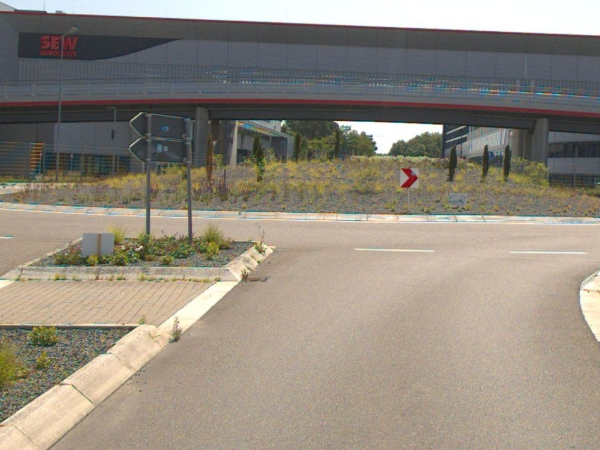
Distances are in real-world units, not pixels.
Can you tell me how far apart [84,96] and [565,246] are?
56.9 meters

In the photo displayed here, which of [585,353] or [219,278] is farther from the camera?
[219,278]

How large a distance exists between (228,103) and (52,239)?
54304 mm

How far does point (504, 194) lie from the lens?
31.3 m

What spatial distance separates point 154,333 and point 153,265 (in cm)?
539

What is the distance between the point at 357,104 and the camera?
235 feet

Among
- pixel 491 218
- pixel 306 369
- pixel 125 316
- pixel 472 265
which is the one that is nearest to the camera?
pixel 306 369

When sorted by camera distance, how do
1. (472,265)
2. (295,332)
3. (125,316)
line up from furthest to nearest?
(472,265), (125,316), (295,332)

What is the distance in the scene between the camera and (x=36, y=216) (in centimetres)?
2476

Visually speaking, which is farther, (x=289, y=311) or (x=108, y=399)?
(x=289, y=311)

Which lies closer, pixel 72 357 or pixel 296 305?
pixel 72 357

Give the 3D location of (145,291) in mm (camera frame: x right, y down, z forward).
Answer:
(-1806, 737, 11685)

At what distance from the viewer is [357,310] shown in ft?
34.3

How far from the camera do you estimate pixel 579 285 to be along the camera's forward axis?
500 inches

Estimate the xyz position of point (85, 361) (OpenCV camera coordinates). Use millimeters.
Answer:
(-1544, 938, 7249)

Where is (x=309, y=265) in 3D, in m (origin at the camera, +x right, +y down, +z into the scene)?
(0.16, 0.58, 14.85)

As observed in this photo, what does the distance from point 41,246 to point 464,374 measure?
455 inches

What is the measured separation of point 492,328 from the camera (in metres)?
9.34

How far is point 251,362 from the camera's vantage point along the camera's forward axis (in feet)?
25.3

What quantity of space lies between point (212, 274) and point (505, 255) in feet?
20.9

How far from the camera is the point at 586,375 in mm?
7173

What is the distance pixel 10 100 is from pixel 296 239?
2243 inches

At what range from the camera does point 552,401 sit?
647 cm
